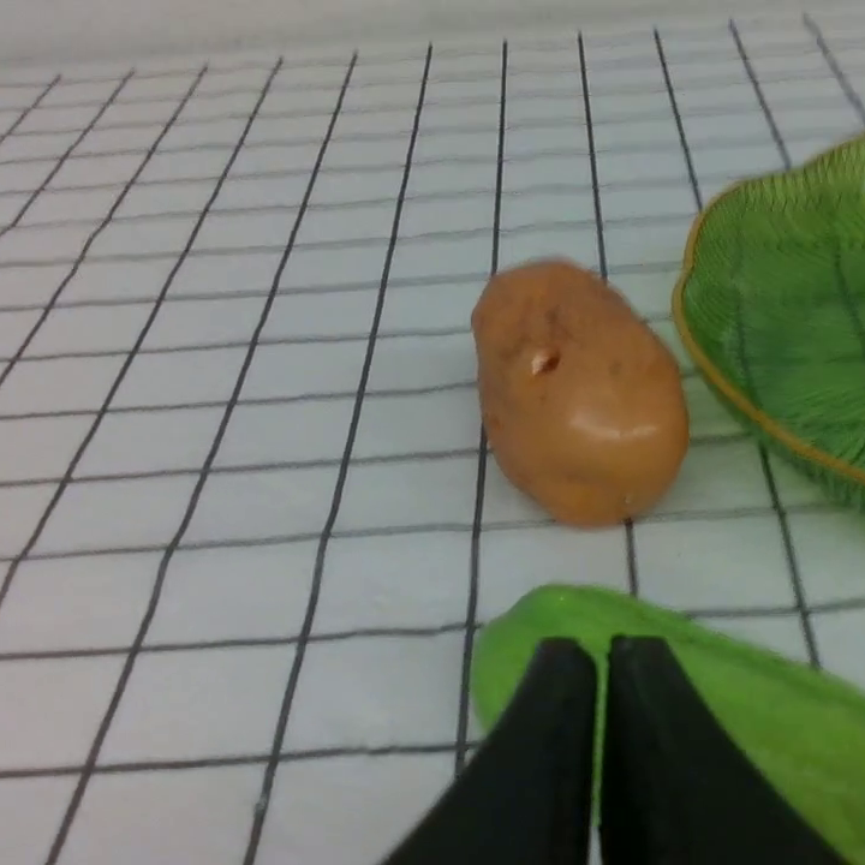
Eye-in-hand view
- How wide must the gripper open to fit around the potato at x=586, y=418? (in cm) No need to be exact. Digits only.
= 6
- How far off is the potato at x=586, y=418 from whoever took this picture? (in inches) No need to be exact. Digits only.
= 12
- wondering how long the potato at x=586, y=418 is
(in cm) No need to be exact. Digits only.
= 9
